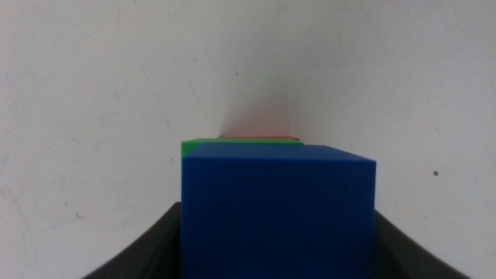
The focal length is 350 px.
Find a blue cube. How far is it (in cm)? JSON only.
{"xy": [280, 209], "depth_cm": 10.0}
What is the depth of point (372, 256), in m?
0.097
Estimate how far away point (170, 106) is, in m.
0.234
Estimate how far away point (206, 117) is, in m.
0.234
